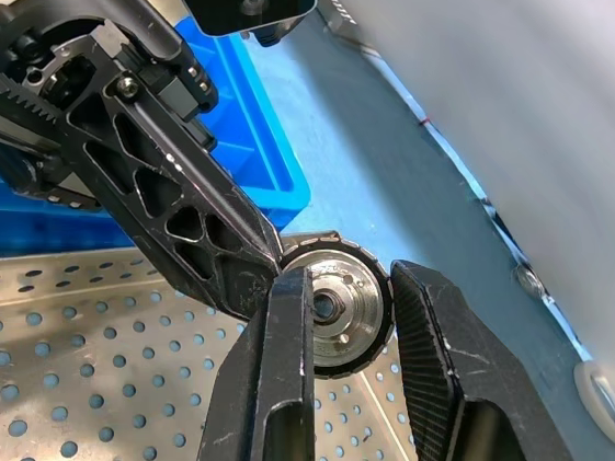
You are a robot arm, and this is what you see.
Question: farther from camera: the spot at (150, 331) or the spot at (487, 346)? Answer in a sentence.
Answer: The spot at (150, 331) is the farther one.

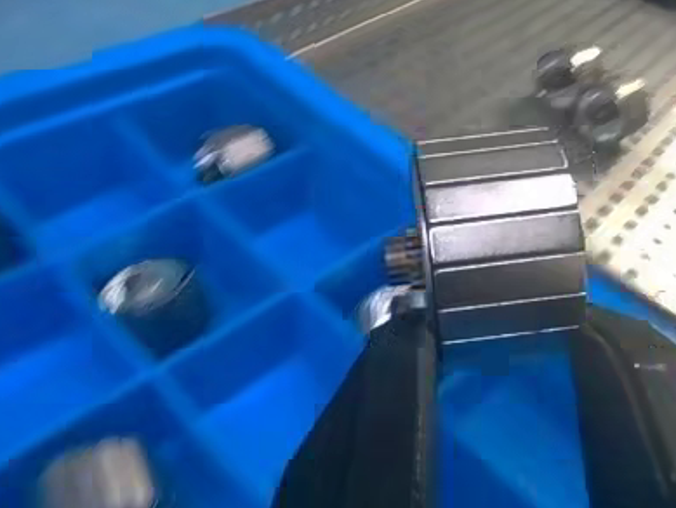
Question: farther from camera: the spot at (92, 112) or the spot at (499, 209)? Answer in a sentence.
Answer: The spot at (92, 112) is the farther one.

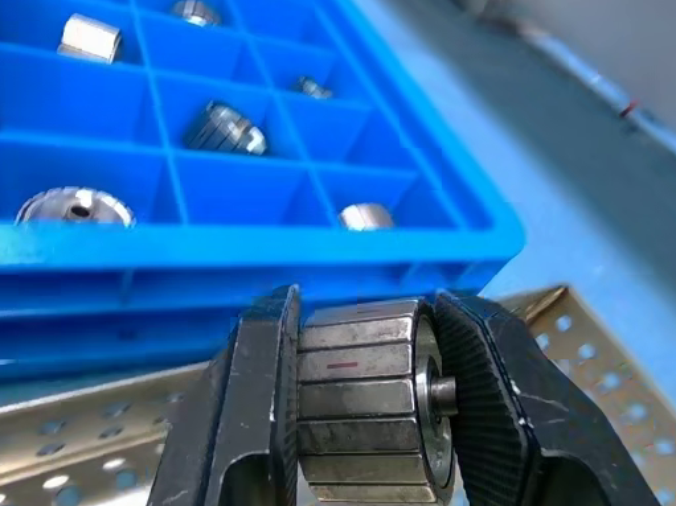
Question: farther from camera: the spot at (610, 390) or the spot at (345, 319)? Answer in a sentence.
Answer: The spot at (610, 390) is the farther one.

